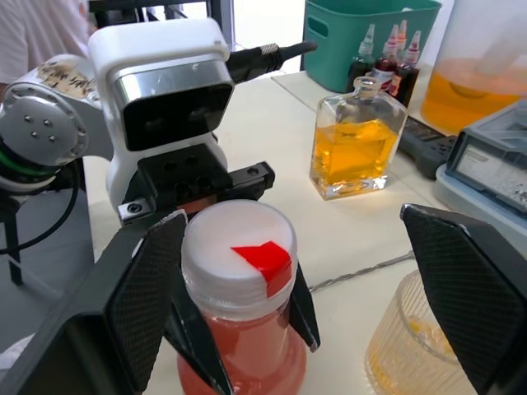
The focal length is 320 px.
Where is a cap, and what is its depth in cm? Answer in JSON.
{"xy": [240, 249], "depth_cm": 10.9}
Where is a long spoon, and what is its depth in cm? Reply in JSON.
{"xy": [358, 273], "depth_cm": 32.7}
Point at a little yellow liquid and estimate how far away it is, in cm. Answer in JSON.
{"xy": [412, 346], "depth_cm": 18.8}
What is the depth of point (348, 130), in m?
0.360
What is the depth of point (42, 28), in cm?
85.5
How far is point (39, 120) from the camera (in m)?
0.198
